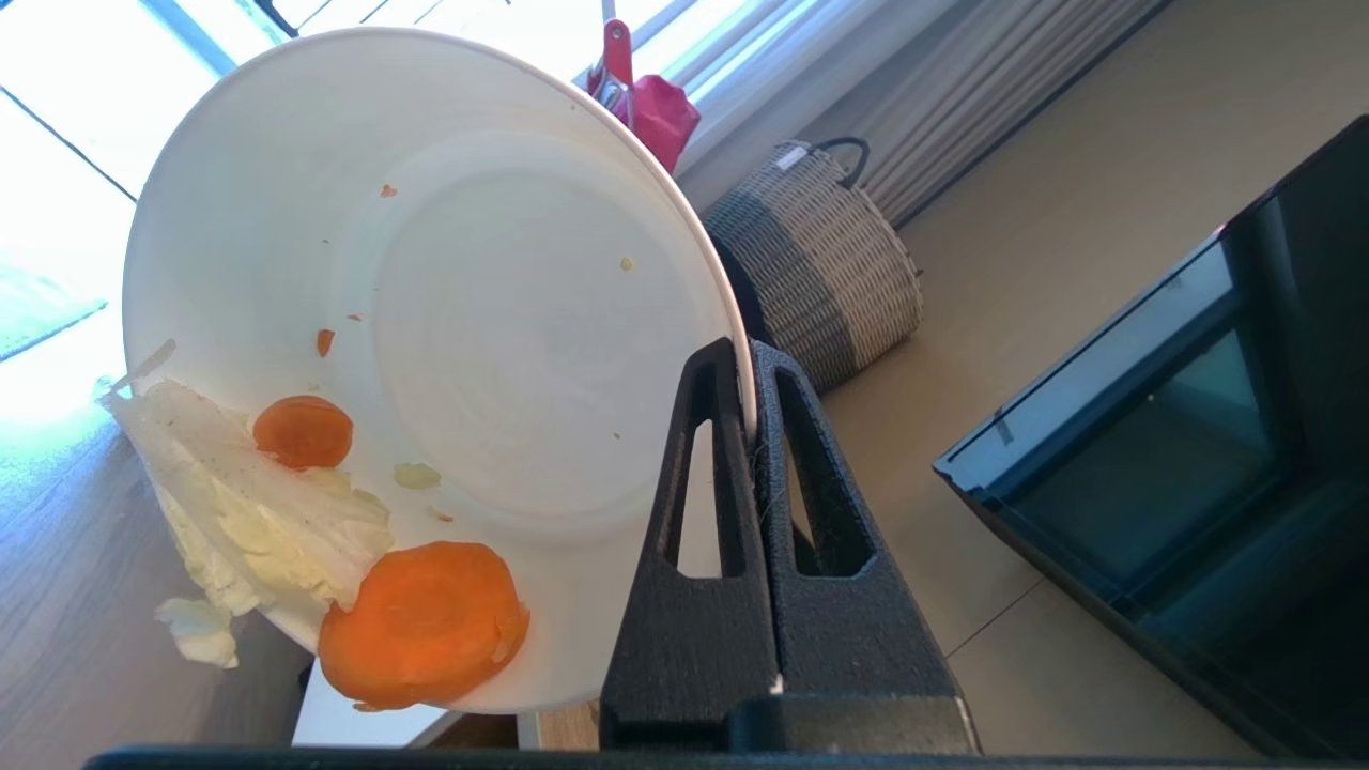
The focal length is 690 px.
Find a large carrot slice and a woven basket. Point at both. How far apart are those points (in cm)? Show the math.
Large carrot slice: at (430, 632), depth ≈ 14.3 cm
Woven basket: at (810, 247), depth ≈ 106.4 cm
Gap in the image plane ≈ 36.3 cm
Depth gap = 106.4 - 14.3 = 92.1 cm
Straight-line distance = √(gap in the image plane² + depth gap²) = √(36.3² + 92.1²) = 99.0 cm
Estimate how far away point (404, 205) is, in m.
0.15
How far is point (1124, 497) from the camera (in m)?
0.71
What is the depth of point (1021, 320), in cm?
108.0
